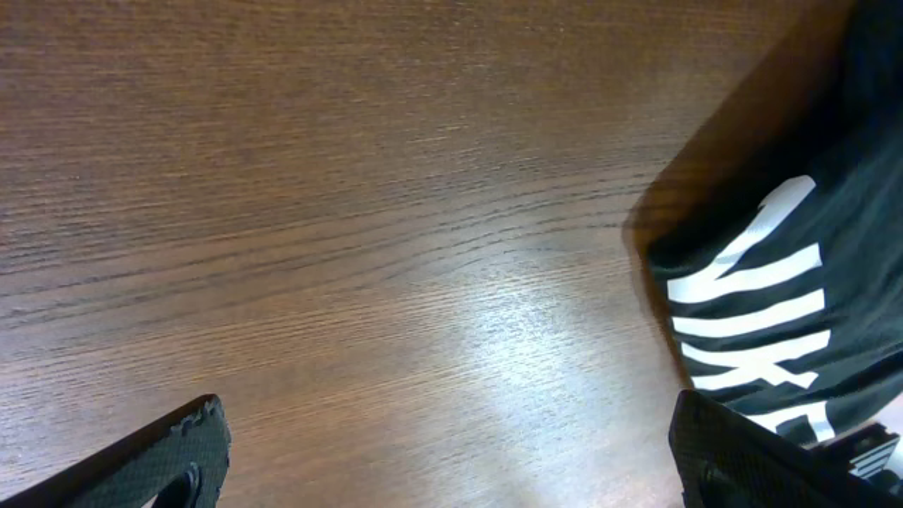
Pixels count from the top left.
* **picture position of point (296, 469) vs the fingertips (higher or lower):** lower
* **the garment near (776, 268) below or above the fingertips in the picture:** above
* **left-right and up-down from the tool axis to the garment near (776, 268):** right: 19.2 cm; down: 5.3 cm
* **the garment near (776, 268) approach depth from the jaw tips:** 16.7 cm
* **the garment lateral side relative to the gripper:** right
